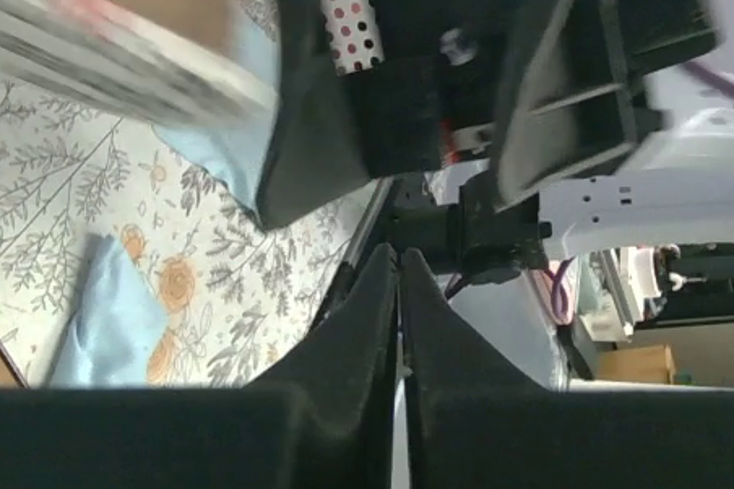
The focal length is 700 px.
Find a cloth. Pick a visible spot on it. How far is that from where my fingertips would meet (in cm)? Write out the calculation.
Where the fingertips would meet: at (400, 256), depth ≈ 14.9 cm
Cloth: at (117, 324), depth ≈ 34.1 cm
Ahead = object depth - fingertip depth = 34.1 - 14.9 = 19.2 cm
Right of the fingertips ≈ -14.2 cm
Down from the fingertips ≈ 5.8 cm
Straight-line distance = √(ahead² + right² + down²) = √(19.2² + (-14.2)² + 5.8²) = 24.6 cm
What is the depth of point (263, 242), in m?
0.480
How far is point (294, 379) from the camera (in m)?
0.079
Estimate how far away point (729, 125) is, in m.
0.411
